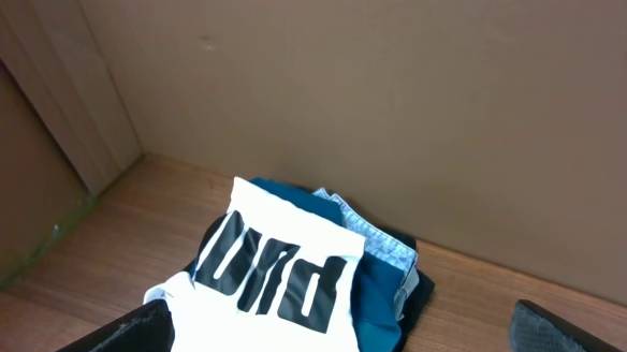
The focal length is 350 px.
If the gripper moves 6 in in the direction it points, is it still short of the blue garment at (378, 278), or not? Answer: yes
How deep is the white garment at (237, 348) relative to the fingertips, in the gripper's pointing direction? Give it in inches. Just the number. Answer: 5.9
The white garment at (237, 348), left or right of the fingertips, and how much? Give it in inches. Just the number. Positive means right. Answer: -3.8
Which way is the blue garment at (378, 278) from the fingertips, left or right, and how far? Give it in inches. Just the number. Use signs: + is right. Answer: 1.6
Along the gripper frame's vertical axis, how far is the white garment at (237, 348) from where the gripper points? Give it in inches. Just the number. Positive means up. Answer: -7.5
